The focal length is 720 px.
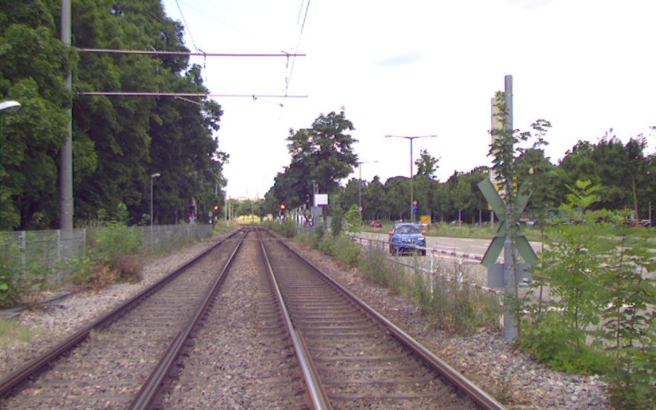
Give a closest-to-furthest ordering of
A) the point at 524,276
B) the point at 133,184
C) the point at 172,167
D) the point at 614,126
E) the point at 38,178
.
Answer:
the point at 524,276, the point at 38,178, the point at 133,184, the point at 172,167, the point at 614,126

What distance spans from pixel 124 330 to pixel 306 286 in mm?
8109

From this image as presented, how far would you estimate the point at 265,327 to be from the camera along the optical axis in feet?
37.2

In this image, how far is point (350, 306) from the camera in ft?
46.2

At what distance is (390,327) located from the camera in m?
10.5

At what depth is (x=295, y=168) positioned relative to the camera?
74162 millimetres

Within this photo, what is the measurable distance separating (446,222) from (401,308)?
50466 mm

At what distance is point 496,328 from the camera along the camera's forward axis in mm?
10207

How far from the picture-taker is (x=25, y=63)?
22.5 metres

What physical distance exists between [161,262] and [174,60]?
112 ft

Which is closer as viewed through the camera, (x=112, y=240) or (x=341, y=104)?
(x=112, y=240)

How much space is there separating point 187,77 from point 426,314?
45.0 meters

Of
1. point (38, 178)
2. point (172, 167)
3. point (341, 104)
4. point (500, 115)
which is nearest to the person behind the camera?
point (500, 115)

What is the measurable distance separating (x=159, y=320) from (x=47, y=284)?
15.2ft

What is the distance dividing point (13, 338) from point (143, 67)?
102 feet

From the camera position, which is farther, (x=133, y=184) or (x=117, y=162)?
(x=133, y=184)

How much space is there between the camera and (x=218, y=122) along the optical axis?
5923cm

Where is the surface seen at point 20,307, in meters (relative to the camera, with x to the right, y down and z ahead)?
(-5.35, 1.71, 12.22)

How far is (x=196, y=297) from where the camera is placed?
15.9 metres

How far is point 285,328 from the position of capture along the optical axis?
35.3 feet

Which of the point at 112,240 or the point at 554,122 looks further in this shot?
the point at 112,240

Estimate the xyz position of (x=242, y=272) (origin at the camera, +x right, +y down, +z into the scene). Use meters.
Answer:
(-2.79, 2.09, 23.19)

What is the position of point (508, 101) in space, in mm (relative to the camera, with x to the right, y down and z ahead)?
(2302, -1292, 9526)
